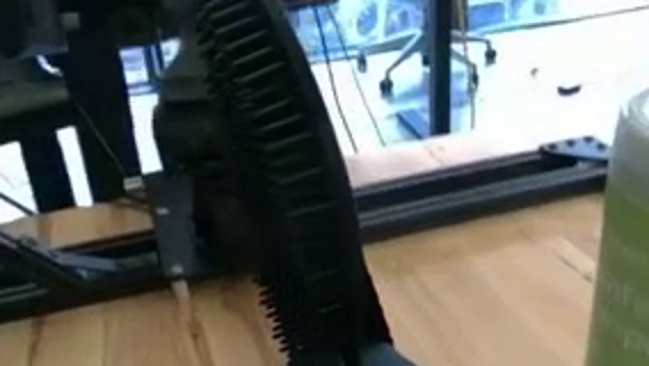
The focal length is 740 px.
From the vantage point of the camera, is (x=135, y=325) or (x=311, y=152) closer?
(x=311, y=152)

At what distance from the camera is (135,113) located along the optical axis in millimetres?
944

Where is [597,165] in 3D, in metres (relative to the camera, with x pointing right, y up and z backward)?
(0.255, 0.015, -0.713)

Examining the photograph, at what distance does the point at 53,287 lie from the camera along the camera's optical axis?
1.874ft

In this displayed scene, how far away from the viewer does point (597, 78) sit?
11.136 feet

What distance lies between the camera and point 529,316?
0.54 m

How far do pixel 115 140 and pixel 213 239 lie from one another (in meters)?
0.39

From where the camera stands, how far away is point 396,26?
3682 millimetres

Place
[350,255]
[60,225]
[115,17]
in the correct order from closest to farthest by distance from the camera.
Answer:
[350,255] < [115,17] < [60,225]

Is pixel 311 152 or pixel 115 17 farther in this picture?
pixel 115 17

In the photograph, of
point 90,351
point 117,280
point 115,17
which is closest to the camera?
point 115,17

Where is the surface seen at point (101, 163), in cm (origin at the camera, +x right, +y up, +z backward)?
(-29.3, 2.5, -96.2)

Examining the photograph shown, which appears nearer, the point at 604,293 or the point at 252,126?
the point at 252,126

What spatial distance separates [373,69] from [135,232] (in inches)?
120.90

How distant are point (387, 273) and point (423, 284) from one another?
0.03 metres

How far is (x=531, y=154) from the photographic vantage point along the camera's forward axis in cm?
74.3

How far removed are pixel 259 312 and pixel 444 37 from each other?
7.127 feet

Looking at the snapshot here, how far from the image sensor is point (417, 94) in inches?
130.59

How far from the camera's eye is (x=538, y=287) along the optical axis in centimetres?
57.1

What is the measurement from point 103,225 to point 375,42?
10.187ft

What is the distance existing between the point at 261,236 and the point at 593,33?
4146 mm

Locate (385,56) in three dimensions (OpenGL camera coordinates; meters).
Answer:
(0.289, 0.612, -3.689)

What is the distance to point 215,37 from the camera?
0.12m
